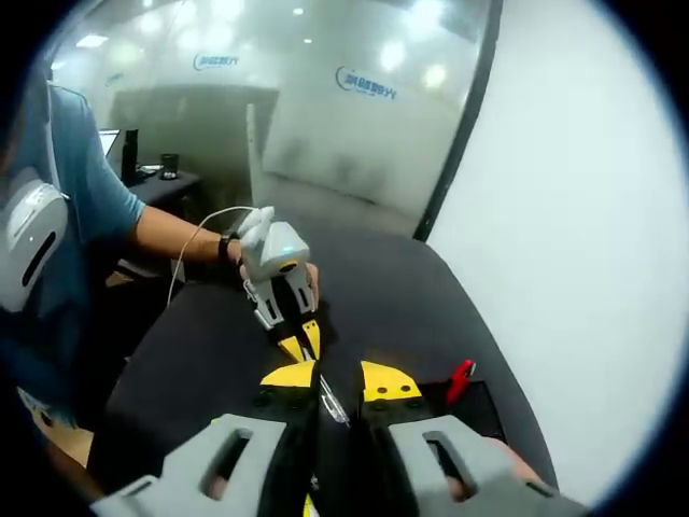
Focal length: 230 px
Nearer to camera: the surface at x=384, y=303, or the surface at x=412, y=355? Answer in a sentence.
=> The surface at x=412, y=355 is the nearer one.
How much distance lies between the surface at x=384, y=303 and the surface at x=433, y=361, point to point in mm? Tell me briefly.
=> Roughly 162 mm in a straight line.
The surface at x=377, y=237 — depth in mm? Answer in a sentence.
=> I'd say 802 mm.
